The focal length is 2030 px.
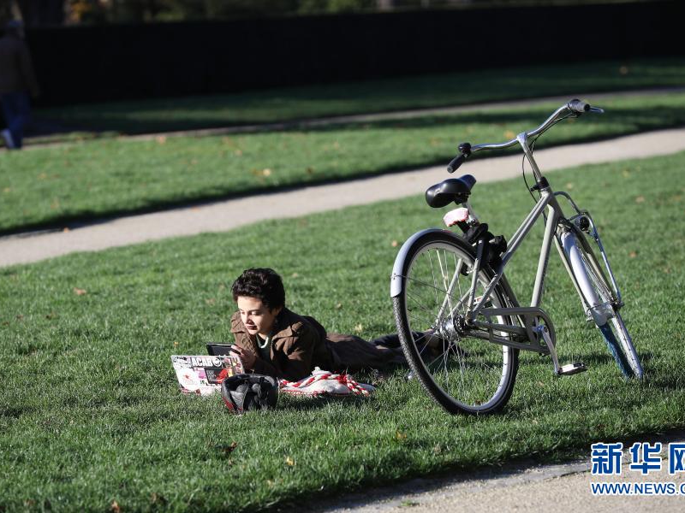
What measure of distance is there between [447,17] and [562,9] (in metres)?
6.37

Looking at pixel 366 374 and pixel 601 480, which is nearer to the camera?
pixel 601 480

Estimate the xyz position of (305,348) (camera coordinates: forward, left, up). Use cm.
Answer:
(1080, 20, -49)

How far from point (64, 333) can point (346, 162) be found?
14882 mm

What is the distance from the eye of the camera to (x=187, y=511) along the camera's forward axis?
7816mm

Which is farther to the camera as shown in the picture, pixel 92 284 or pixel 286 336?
pixel 92 284

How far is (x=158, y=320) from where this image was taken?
1384cm

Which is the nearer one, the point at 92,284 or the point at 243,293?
the point at 243,293

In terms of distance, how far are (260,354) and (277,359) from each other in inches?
4.1

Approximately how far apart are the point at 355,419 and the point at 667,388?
1.70 m

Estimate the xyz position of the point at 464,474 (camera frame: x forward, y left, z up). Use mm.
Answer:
(8704, -522, -936)

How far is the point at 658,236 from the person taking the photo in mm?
17879

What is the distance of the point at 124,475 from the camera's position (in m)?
8.40

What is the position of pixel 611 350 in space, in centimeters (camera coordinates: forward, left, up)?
(1060, -140, -49)

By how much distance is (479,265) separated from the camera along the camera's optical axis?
987cm

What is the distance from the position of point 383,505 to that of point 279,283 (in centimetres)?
281

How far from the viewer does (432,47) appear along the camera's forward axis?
62754 millimetres

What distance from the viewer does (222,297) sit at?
15.0m

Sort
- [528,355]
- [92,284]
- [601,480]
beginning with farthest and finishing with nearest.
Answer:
[92,284]
[528,355]
[601,480]

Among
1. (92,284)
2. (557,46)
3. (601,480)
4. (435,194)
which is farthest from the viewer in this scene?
(557,46)

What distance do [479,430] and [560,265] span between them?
7183 millimetres

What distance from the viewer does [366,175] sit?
26907mm

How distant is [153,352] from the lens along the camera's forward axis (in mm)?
12334
